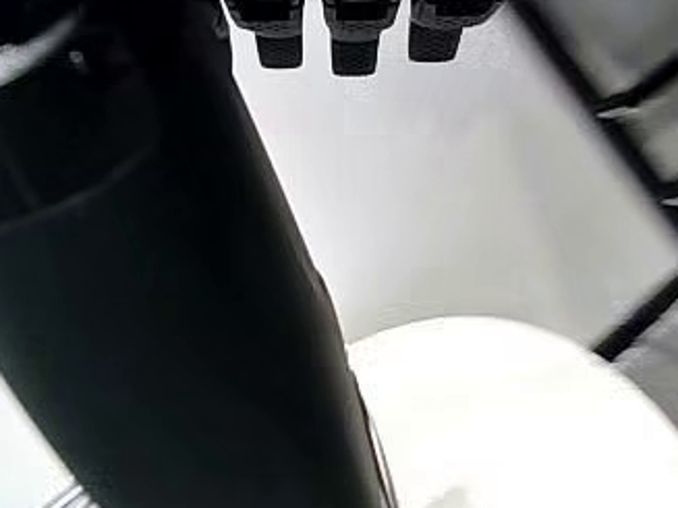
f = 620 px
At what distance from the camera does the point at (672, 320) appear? 102.2 centimetres.
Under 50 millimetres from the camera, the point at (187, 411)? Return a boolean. False
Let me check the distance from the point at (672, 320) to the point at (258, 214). 109.5 centimetres.
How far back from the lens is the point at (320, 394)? 8.1 centimetres.
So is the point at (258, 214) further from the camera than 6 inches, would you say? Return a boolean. False
